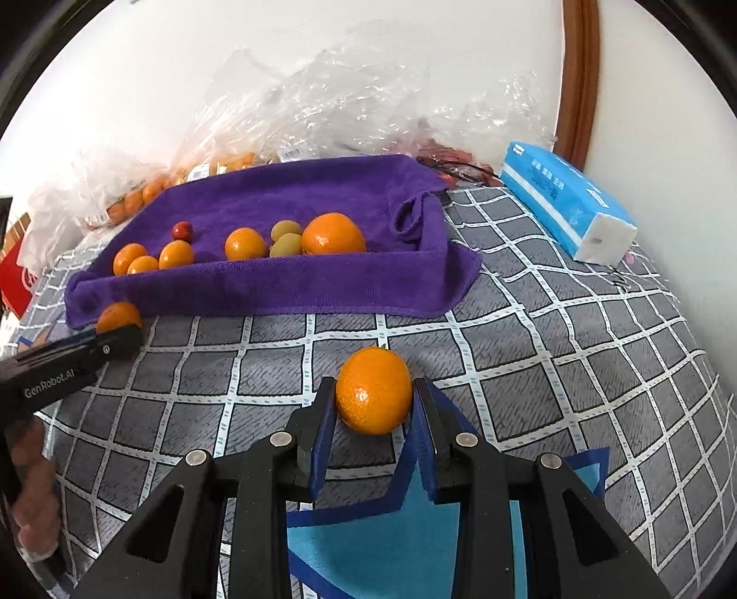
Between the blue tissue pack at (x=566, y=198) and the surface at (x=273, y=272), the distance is 24.7 centimetres.
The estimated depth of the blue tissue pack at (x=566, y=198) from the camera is 19.6 centimetres.
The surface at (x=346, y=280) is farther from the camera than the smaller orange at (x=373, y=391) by 5.7 centimetres.
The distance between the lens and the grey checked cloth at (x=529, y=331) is 14.7 centimetres.
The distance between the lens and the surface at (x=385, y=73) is 22.5 centimetres.
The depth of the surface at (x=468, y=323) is 16.3 centimetres.
